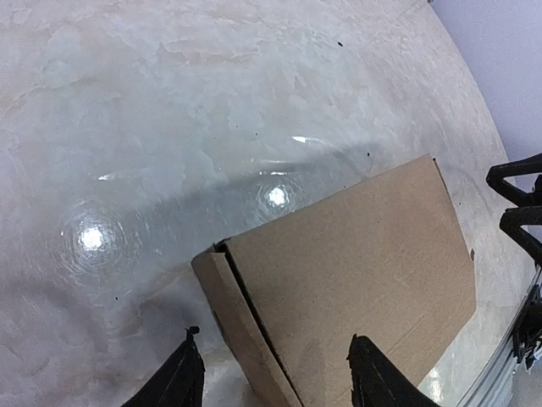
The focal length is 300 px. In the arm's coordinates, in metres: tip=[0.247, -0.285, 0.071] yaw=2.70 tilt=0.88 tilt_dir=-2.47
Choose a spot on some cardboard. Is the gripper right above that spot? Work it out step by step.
Cardboard: at (371, 262)
Spot straight below the gripper: (251, 344)
Gap right in the image ≈ 0.065 m
Gap up in the image ≈ 0.034 m
Image right, in the arm's axes = (cos(yaw), sin(yaw)) = (cos(2.70), sin(2.70)) = (-0.904, 0.427)
Image up, in the arm's axes = (-sin(yaw), cos(yaw)) = (-0.427, -0.904)
Move = gap right · image right + gap up · image up = 0.065 · (-0.904, 0.427) + 0.034 · (-0.427, -0.904) = (-0.073, -0.003) m
New position = tip + move = (0.247, -0.285) + (-0.073, -0.003) = (0.174, -0.288) m
Distance to move = √((-0.073)² + (-0.003)²) = 0.073 m
Lined up (within 0.02 m)? 0.073 ≥ 0.02, so no
